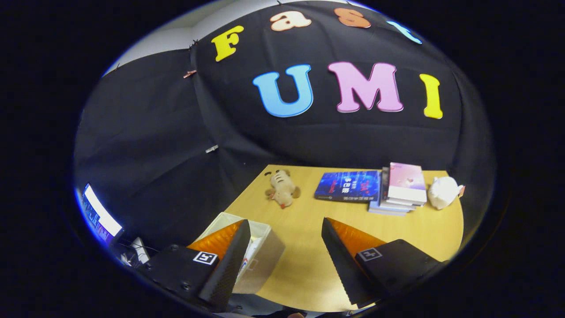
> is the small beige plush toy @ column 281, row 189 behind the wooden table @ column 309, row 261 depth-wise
yes
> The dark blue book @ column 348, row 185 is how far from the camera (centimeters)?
56.6
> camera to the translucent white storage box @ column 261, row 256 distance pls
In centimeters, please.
29.1
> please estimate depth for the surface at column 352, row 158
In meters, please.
0.782
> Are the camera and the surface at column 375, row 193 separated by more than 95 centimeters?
no
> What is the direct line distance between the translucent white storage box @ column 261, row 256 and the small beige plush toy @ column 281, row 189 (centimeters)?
37.8
